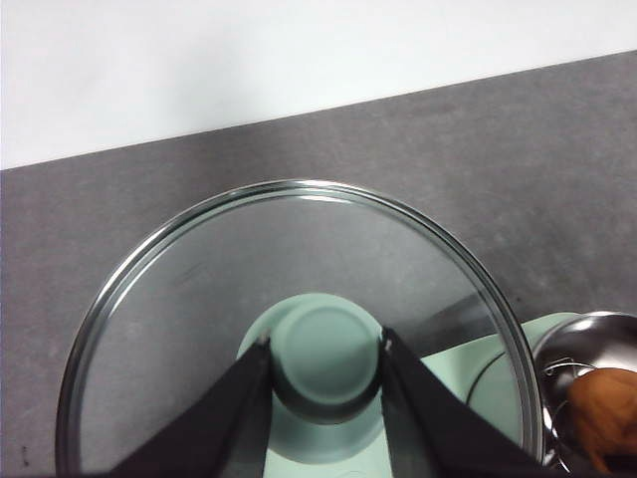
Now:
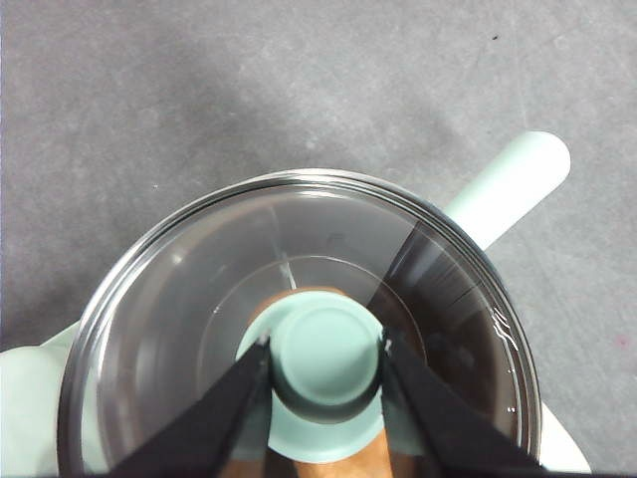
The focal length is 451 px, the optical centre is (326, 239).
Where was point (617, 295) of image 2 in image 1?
out of view
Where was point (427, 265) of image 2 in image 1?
out of view
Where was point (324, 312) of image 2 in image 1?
moved
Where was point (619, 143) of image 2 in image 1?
out of view
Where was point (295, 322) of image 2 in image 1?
moved
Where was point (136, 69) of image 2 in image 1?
[429, 199]
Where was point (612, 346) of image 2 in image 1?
out of view
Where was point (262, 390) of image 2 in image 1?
on the gripper
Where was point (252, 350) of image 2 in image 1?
on the gripper
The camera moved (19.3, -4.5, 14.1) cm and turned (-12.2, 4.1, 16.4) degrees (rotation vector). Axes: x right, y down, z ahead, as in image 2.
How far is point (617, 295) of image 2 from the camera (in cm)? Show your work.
In image 1: out of view, so can't triangulate
Estimated depth ≈ 33.1 cm
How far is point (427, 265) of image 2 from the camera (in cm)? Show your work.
In image 1: out of view, so can't triangulate
Estimated depth ≈ 17.6 cm
